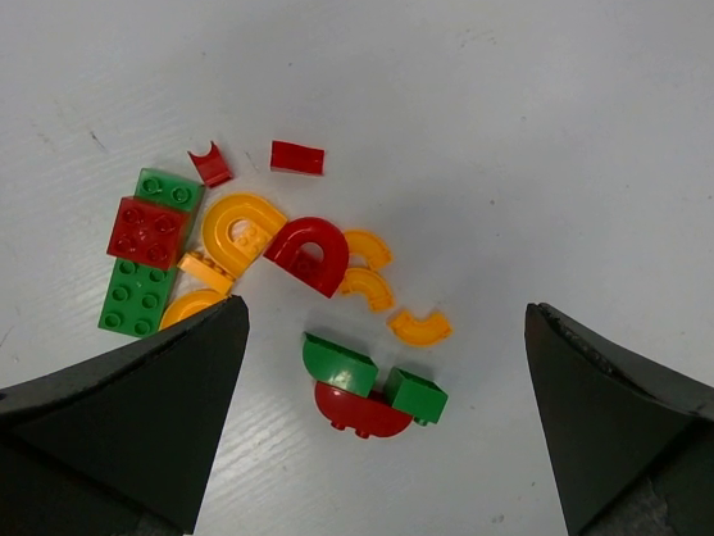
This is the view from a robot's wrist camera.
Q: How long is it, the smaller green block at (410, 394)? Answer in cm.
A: 3.9 cm
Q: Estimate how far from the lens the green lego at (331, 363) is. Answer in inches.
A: 11.5 in
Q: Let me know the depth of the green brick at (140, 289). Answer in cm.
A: 28.2 cm
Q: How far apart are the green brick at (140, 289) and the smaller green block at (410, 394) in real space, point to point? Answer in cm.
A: 16.8 cm
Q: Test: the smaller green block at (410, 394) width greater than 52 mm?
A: No
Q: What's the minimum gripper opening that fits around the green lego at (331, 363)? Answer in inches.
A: 0.9 in
